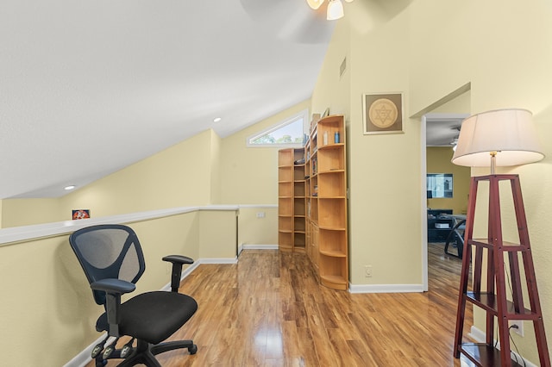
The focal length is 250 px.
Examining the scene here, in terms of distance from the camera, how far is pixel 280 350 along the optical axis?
1878mm

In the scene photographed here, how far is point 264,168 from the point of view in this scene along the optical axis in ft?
20.6

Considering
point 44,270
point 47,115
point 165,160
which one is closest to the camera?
point 44,270

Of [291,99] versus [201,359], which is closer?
[201,359]

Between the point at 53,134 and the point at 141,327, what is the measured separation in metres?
2.24

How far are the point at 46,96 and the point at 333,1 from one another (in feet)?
8.14

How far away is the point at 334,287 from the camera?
3.10m

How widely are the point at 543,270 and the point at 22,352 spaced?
2908mm

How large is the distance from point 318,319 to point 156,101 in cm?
289

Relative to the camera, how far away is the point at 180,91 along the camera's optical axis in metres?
3.04

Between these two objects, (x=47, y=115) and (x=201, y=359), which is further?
(x=47, y=115)

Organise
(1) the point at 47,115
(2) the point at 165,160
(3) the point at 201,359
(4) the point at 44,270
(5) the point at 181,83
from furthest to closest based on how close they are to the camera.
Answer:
(2) the point at 165,160
(5) the point at 181,83
(1) the point at 47,115
(3) the point at 201,359
(4) the point at 44,270

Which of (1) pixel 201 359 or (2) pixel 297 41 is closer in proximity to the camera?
(1) pixel 201 359

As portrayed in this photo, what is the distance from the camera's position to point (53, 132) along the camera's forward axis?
96.9 inches

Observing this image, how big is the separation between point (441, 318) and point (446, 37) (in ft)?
8.54

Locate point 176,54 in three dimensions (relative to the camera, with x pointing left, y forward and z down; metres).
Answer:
(0.93, 2.38, -1.21)

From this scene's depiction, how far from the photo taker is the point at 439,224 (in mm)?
5816

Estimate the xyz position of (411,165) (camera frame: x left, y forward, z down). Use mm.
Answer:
(-1631, 3047, -212)

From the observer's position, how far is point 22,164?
278 centimetres

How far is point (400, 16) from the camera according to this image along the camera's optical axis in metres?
3.02

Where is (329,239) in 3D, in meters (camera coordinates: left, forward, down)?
(-0.70, 3.33, 0.74)

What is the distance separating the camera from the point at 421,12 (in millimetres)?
2699

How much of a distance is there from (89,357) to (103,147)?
260cm
